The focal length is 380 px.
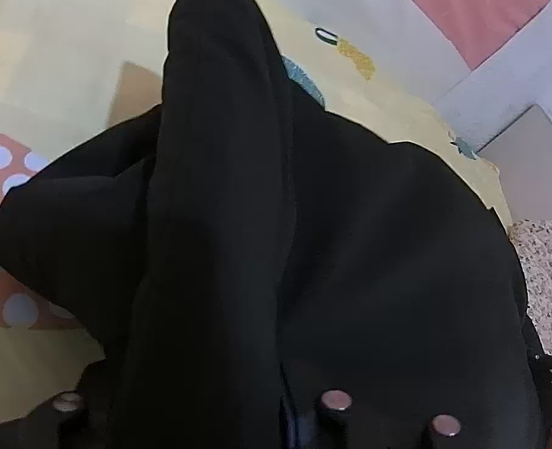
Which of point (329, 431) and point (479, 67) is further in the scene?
point (479, 67)

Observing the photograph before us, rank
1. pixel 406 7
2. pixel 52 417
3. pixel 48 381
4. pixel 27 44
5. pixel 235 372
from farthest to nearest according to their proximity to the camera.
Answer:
pixel 406 7 → pixel 27 44 → pixel 48 381 → pixel 235 372 → pixel 52 417

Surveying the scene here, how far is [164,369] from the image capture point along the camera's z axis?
0.243 ft

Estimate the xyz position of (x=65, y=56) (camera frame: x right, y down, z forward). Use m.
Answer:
(-0.134, -0.114, 0.205)

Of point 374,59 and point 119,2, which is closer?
point 119,2

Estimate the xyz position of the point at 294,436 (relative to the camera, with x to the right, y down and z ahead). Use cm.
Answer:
(0.6, 5.0, 8.0)

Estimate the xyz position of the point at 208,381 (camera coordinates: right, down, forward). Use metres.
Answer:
(-0.014, 0.034, 0.077)

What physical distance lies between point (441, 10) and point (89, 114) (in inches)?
28.86

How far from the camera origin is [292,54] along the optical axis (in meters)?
0.456

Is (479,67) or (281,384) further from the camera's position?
(479,67)

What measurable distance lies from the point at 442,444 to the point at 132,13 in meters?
0.351

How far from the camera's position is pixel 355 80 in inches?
22.65

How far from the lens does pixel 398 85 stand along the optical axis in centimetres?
75.0

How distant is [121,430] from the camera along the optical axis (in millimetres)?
64

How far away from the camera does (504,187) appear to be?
96.1 centimetres

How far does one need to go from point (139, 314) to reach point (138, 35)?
0.270 metres

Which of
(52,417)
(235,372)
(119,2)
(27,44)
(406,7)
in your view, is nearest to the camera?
(52,417)

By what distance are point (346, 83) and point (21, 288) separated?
0.522 meters

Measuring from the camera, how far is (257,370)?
87 mm

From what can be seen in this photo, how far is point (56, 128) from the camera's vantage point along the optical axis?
17.6 centimetres

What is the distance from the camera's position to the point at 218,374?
0.259 feet

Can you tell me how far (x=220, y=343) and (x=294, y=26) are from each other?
536 mm

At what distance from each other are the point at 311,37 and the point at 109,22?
36.3 cm
